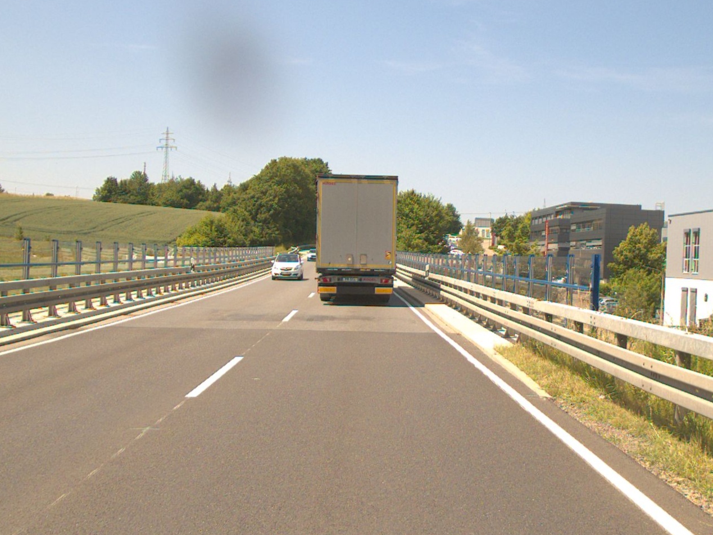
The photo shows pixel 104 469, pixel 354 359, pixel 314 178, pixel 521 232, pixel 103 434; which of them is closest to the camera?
pixel 104 469

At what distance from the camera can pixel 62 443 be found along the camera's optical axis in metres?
7.63

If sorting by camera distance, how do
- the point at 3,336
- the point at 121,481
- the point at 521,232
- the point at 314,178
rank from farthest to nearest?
the point at 521,232
the point at 314,178
the point at 3,336
the point at 121,481

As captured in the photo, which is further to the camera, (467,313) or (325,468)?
(467,313)

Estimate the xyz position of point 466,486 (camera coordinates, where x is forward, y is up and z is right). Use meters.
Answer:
(6.26, -1.44, 0.76)

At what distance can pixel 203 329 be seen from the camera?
1940cm

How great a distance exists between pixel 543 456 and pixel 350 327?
43.3 ft

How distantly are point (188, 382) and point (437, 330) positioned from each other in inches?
377

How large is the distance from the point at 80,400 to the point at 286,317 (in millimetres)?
13444

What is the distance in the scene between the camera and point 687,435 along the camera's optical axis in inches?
311

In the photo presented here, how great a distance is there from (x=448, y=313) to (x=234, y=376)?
13.3 metres

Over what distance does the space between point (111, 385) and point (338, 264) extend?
1738cm

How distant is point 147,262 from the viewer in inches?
1324

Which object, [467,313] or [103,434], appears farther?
[467,313]

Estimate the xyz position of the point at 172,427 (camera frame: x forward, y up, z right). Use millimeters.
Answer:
(8360, -1391, -1673)

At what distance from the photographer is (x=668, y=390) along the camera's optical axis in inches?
309

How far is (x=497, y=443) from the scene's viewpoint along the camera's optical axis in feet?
25.4

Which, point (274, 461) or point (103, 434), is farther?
point (103, 434)

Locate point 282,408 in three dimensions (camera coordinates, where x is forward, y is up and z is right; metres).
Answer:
(9.37, -1.38, -0.76)

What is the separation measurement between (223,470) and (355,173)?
21991mm

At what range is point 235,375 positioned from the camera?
1204cm

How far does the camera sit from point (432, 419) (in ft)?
29.0

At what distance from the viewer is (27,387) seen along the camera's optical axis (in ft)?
35.5
